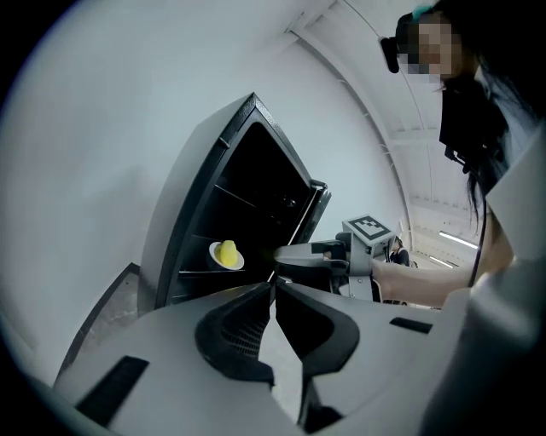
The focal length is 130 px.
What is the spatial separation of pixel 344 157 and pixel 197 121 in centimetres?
142.6

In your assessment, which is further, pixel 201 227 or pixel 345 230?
pixel 201 227

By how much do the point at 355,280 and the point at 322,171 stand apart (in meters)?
1.220

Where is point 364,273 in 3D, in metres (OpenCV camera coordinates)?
(0.118, 0.072, 0.139)

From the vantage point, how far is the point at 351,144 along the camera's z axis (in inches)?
50.16

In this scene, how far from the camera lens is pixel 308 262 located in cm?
18.1

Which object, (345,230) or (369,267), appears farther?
(345,230)

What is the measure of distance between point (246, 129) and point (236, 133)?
0.065 ft

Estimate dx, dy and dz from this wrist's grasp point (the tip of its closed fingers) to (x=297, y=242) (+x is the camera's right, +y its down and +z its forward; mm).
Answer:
(76, 32, 337)

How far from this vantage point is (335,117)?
1.095 meters

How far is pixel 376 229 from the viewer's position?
17.1cm

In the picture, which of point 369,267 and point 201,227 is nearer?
point 369,267

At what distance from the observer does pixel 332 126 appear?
110.4 cm

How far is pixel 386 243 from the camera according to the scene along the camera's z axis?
0.537ft

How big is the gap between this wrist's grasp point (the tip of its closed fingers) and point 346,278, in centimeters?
11.2

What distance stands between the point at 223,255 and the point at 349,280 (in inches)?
13.34

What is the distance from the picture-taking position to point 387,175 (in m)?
1.837

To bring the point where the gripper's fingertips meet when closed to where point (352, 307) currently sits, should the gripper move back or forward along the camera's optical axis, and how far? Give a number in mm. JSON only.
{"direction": "back", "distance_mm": 52}

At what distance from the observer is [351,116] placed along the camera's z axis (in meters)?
1.194

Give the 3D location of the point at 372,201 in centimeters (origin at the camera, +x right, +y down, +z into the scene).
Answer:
(154.6, -26.6, 172.5)

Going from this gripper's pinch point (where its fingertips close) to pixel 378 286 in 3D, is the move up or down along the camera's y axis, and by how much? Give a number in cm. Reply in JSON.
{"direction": "down", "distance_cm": 3.9}

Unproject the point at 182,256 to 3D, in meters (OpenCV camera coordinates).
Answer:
(-0.164, 0.070, 0.201)

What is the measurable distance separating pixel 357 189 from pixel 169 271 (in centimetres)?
189.1

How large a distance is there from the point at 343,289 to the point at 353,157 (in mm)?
1690

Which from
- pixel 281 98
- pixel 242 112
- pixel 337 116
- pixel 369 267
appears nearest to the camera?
pixel 369 267

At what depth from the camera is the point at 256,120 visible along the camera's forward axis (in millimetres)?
201

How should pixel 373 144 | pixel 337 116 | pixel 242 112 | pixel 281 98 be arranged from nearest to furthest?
pixel 242 112 → pixel 281 98 → pixel 337 116 → pixel 373 144
